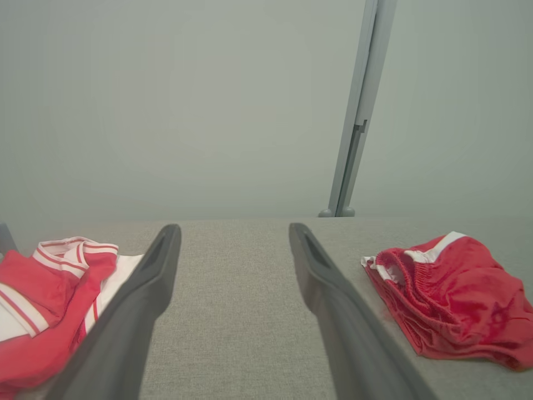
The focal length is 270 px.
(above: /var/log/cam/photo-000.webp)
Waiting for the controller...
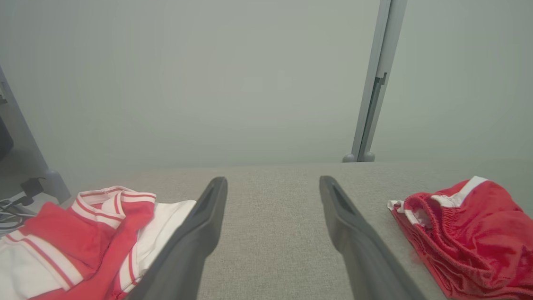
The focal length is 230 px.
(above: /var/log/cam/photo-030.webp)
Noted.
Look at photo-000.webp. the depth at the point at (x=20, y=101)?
54.8cm
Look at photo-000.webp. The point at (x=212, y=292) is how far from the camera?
32.3cm
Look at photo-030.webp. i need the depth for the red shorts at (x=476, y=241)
23.1cm
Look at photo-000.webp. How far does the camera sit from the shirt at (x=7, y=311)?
23.6cm
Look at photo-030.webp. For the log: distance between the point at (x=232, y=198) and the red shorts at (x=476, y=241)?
30.5cm
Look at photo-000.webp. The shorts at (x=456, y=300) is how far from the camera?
29.1cm
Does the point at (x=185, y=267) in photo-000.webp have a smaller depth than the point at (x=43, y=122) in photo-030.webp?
yep
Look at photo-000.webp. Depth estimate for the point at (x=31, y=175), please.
62.5cm
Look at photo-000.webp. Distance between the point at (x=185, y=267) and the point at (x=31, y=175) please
57.1cm
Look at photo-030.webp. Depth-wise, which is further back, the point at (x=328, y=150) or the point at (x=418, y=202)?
the point at (x=328, y=150)
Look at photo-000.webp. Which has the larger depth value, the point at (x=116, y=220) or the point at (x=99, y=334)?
the point at (x=116, y=220)
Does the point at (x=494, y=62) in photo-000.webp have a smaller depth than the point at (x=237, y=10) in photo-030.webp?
nope
